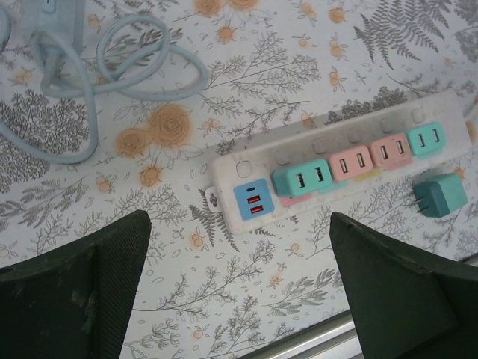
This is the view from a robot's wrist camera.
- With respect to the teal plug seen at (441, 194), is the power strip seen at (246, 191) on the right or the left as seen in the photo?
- Left.
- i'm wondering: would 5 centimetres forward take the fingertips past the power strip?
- No.
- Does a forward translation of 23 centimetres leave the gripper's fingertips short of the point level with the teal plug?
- No.
